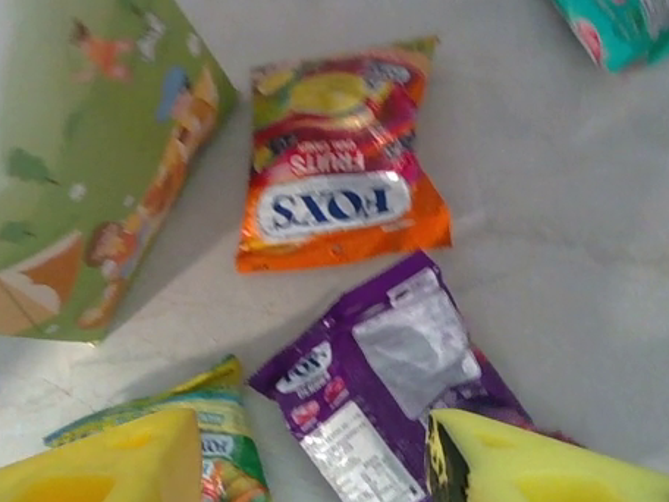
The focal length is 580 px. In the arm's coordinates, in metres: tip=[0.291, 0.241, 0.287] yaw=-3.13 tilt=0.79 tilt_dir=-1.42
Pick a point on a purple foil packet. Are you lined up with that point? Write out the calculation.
Purple foil packet: at (389, 358)
Spot straight below the gripper: (372, 423)
Gap right in the picture: about 0.010 m
Gap up in the picture: about 0.034 m
Picture right, in the arm's axes = (cos(yaw), sin(yaw)) = (cos(-3.13), sin(-3.13)) = (-1.000, -0.012)
Picture up, in the arm's axes = (-sin(yaw), cos(yaw)) = (0.012, -1.000)
Move = gap right * picture right + gap up * picture up = 0.010 * (-1.000, -0.012) + 0.034 * (0.012, -1.000) = (-0.010, -0.034) m
New position = tip + move = (0.291, 0.241) + (-0.010, -0.034) = (0.281, 0.207) m
Distance to move = sqrt((-0.010)^2 + (-0.034)^2) = 0.035 m
Lined up (within 0.02 m)? 0.035 >= 0.02, so no
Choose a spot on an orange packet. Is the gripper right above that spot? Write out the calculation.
Orange packet: at (341, 191)
Spot straight below the gripper: (372, 423)
Gap right in the picture: about -0.012 m
Gap up in the picture: about 0.134 m
Picture right, in the arm's axes = (cos(yaw), sin(yaw)) = (cos(-3.13), sin(-3.13)) = (-1.000, -0.012)
Picture up, in the arm's axes = (-sin(yaw), cos(yaw)) = (0.012, -1.000)
Move = gap right * picture right + gap up * picture up = -0.012 * (-1.000, -0.012) + 0.134 * (0.012, -1.000) = (0.014, -0.134) m
New position = tip + move = (0.291, 0.241) + (0.014, -0.134) = (0.305, 0.107) m
Distance to move = sqrt(0.014^2 + (-0.134)^2) = 0.135 m
Lined up (within 0.02 m)? 0.135 >= 0.02, so no
